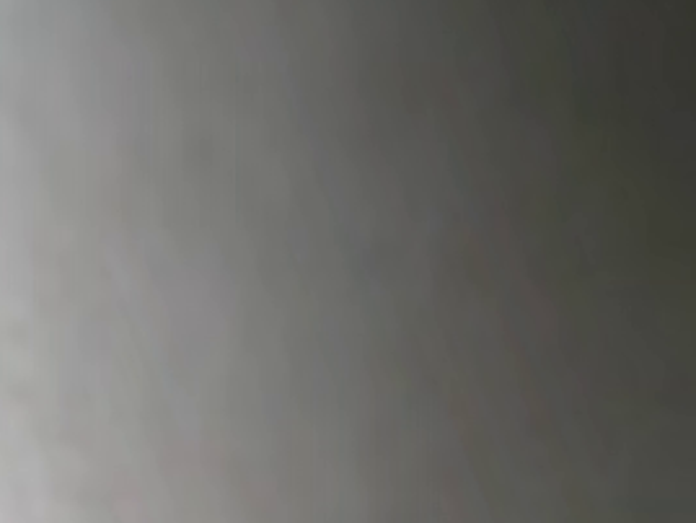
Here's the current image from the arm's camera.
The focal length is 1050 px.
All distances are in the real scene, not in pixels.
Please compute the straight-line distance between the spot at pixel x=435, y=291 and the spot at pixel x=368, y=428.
0.7 centimeters.

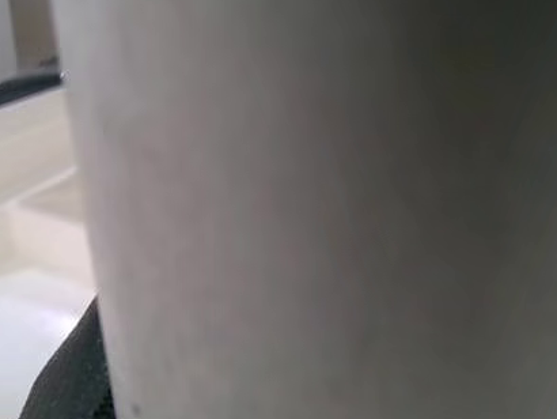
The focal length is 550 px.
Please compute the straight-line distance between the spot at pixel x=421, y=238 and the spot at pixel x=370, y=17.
2.0 centimeters.

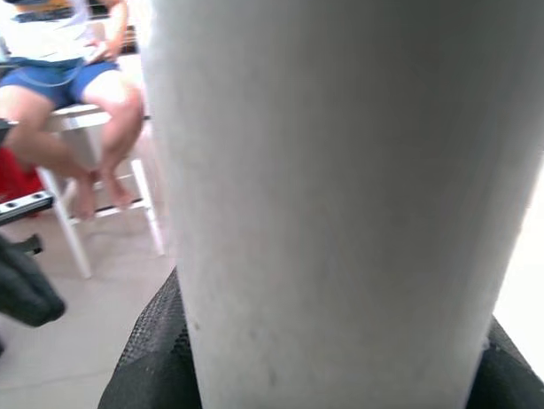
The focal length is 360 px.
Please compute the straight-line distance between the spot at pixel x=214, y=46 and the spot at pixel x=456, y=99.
3.1 centimeters.

